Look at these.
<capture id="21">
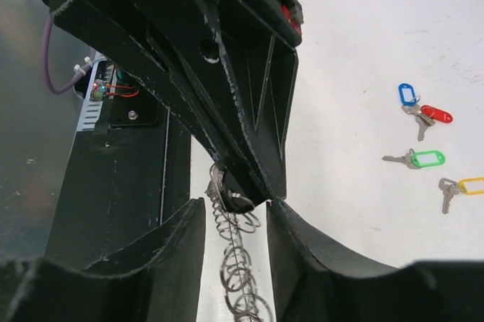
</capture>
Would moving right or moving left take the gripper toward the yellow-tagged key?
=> Right
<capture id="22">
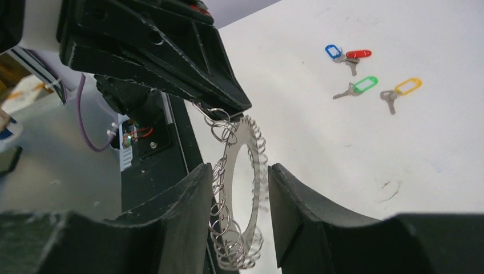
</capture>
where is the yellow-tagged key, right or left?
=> Right
